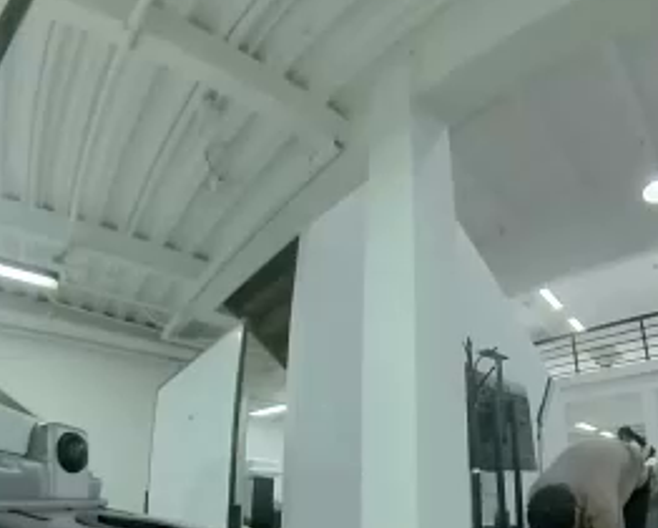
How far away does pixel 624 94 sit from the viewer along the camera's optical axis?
400.0cm

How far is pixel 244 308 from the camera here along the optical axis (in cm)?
310.7

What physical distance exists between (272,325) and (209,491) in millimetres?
2111

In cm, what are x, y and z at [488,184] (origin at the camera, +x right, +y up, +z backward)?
(232.0, 129.6, -561.8)

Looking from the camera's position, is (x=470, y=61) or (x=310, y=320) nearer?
(x=470, y=61)

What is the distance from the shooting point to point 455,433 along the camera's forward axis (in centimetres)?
90.1

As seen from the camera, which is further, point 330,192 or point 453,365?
point 330,192

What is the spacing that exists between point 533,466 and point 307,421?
5.814ft

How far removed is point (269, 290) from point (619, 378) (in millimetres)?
5407

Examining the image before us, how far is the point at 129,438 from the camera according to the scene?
3.154 meters

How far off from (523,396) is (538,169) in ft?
13.176

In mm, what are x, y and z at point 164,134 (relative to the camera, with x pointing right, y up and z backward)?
(-846, 695, -2048)

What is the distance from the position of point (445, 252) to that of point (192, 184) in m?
1.685

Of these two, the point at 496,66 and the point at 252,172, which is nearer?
the point at 496,66

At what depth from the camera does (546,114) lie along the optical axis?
4500 millimetres

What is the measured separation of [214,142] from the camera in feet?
6.832

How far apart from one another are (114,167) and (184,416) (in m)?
1.498

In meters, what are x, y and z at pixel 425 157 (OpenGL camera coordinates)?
(0.322, 0.383, -1.354)

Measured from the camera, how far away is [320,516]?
1.309m

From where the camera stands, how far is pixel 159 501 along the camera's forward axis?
4.771 feet

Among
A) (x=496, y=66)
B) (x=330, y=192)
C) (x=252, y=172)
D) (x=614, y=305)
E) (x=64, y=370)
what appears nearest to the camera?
(x=496, y=66)

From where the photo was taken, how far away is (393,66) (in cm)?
168.8

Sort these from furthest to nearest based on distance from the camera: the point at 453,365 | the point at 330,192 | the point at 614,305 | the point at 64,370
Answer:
1. the point at 614,305
2. the point at 64,370
3. the point at 330,192
4. the point at 453,365
